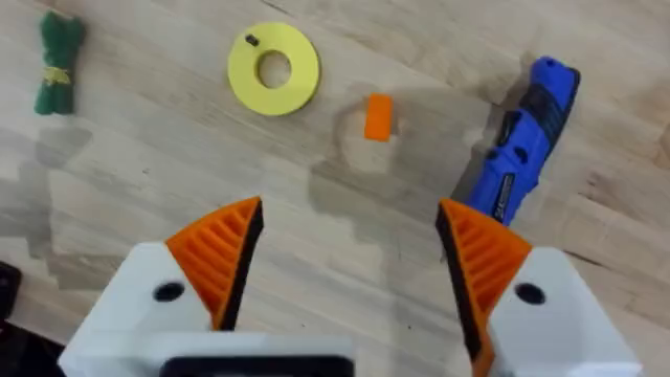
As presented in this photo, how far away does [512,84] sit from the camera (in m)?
0.382

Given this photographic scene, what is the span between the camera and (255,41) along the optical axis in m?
0.366

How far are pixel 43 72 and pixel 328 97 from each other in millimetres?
300

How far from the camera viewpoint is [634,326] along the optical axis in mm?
420

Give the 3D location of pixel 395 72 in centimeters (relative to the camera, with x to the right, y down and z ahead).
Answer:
(5.6, -11.0, 38.5)

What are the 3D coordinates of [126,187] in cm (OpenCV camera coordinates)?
(-23.3, 0.6, 41.8)

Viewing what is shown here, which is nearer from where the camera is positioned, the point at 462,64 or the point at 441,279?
the point at 462,64

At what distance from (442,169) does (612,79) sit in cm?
18.6

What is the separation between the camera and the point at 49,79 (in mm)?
377

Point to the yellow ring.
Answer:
(273, 68)

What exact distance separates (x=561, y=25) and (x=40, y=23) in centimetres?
52.2

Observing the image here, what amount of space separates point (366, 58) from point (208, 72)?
0.532 feet

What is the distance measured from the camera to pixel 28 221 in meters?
0.430

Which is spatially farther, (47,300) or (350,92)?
(47,300)

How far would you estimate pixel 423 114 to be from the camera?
0.391 meters

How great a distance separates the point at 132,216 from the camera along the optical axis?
42.4cm

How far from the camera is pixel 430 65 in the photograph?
1.255ft
